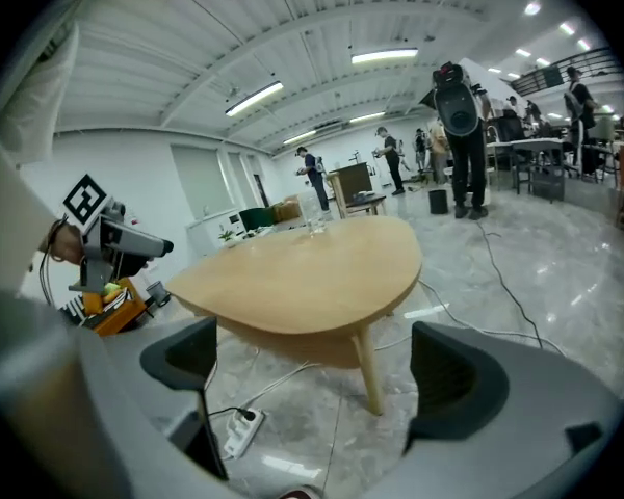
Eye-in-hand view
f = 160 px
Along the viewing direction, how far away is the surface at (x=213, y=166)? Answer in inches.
About 127.0 in.
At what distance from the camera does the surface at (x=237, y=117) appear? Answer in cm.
About 283.2 cm.
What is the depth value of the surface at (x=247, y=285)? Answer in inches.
About 12.3 in.
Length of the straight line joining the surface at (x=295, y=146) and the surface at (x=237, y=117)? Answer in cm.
About 252.3 cm.
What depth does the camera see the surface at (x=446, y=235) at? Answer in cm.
About 107.6 cm.
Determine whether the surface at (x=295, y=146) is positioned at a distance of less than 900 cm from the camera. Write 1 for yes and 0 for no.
1
